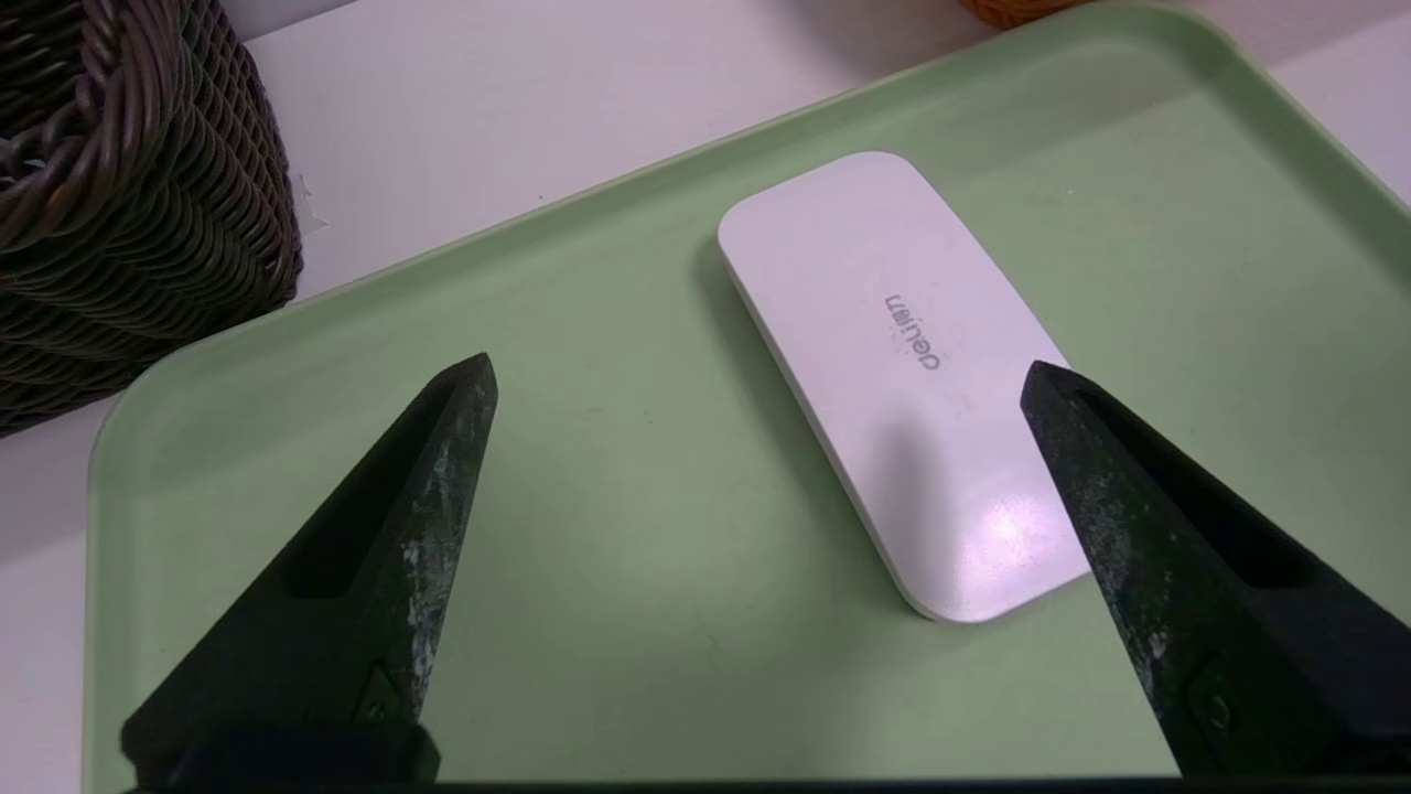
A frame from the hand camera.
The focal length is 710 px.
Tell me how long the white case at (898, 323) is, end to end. roughly 5.0 inches
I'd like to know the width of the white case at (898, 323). roughly 2.4 inches
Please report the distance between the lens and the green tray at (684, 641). roughly 7.2 inches
